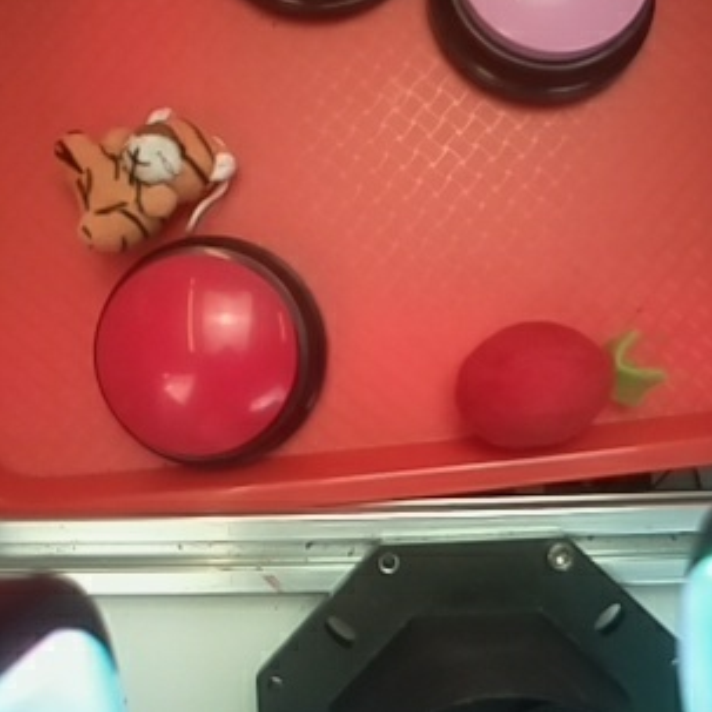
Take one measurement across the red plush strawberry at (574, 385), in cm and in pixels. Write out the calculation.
Actual span ≈ 7.5 cm
Opposite edges: (457, 385), (654, 385)
Span in the image = 654 − 457 = 197 px
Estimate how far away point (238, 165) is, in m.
0.291
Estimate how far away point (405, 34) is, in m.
0.295
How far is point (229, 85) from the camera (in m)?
0.293
